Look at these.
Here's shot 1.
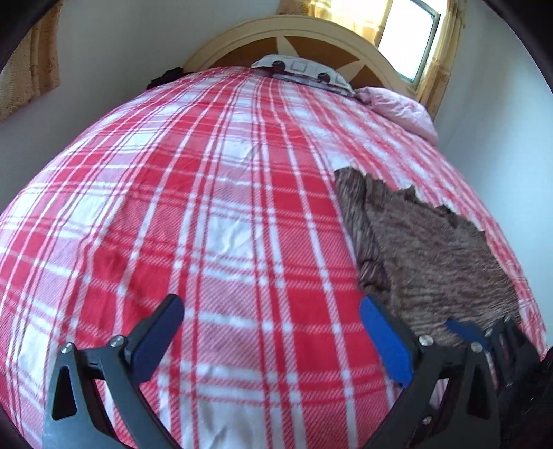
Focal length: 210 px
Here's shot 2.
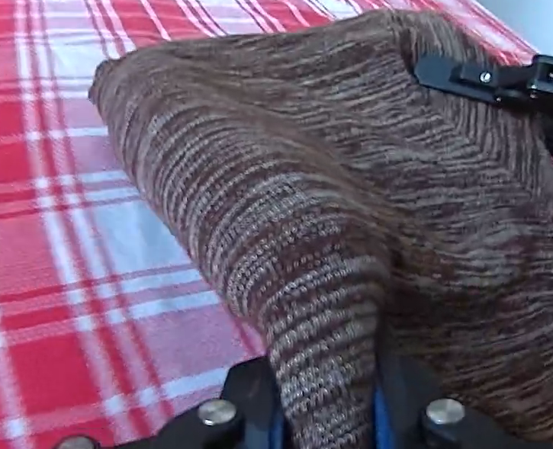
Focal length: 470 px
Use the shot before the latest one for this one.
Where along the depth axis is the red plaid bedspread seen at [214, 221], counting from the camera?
7.8 inches.

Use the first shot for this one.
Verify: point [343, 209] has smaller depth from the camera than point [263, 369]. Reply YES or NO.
NO.

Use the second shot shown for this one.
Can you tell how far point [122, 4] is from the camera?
15.3 inches.

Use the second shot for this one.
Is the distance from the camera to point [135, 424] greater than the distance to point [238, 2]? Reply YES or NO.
NO.

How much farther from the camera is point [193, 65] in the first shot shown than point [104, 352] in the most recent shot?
37.4 inches.

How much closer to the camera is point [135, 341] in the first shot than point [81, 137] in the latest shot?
7.6 inches.

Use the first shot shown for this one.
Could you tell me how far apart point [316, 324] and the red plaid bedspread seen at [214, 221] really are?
5.2 inches.

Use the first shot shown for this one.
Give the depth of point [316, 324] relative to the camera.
6.0 inches.

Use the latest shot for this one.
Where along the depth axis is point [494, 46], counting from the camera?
25.4 inches.

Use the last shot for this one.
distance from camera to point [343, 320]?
3.8 inches.

